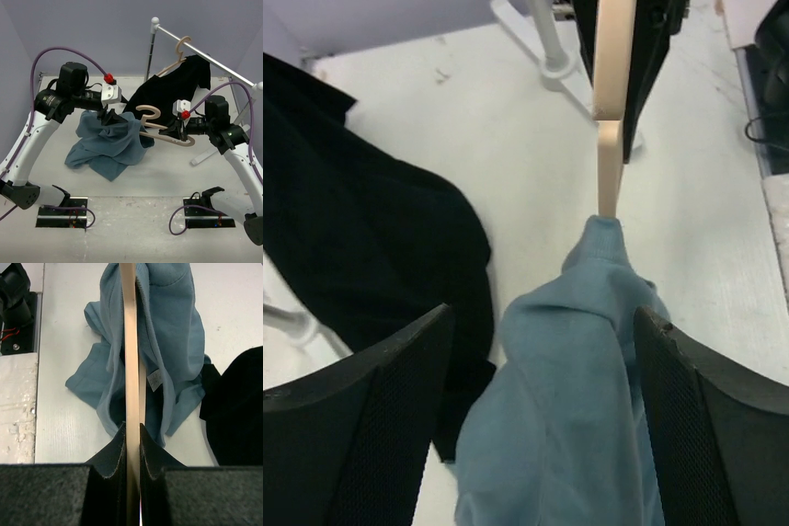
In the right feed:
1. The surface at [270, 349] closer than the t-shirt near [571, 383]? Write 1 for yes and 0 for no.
0
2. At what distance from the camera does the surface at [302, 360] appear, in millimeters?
604
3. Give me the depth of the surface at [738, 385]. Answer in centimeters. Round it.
8
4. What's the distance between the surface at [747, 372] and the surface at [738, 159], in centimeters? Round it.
51
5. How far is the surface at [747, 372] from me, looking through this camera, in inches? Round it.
3
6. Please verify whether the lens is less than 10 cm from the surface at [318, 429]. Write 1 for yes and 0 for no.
1
